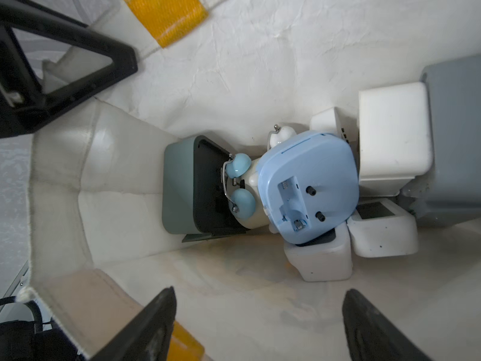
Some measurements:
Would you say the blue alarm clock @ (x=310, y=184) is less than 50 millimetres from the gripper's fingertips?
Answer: no
